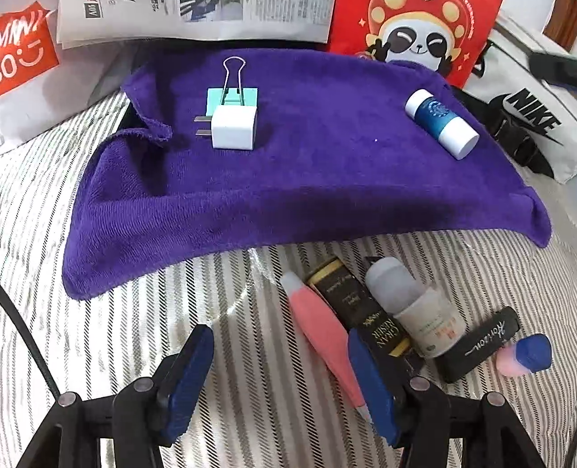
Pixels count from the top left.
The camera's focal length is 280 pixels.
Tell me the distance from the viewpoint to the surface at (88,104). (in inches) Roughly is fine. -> 9 in.
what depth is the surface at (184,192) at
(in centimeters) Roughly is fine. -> 16 cm.
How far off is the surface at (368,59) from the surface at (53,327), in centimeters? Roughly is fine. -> 37 cm.
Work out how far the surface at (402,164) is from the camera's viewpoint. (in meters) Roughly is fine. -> 0.21 m.
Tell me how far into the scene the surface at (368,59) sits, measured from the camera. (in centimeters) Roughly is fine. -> 26 cm.
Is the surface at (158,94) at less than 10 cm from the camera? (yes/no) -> No.
